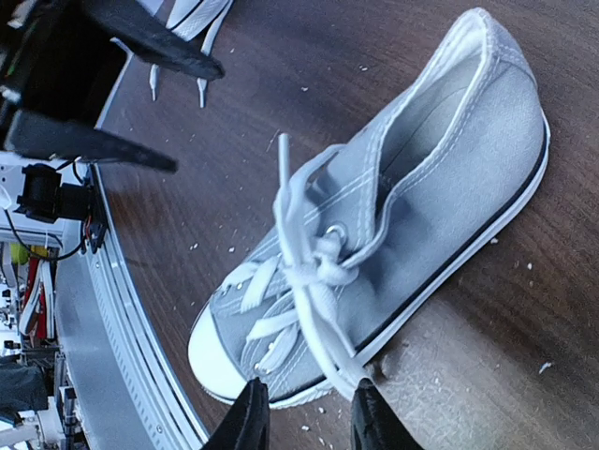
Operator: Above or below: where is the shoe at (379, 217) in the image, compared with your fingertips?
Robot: Above.
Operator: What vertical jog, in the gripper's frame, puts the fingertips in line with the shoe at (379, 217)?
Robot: Up by 0.042 m.
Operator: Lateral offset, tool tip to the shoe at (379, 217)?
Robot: Right by 0.026 m.
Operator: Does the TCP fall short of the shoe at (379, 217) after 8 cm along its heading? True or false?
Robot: False.
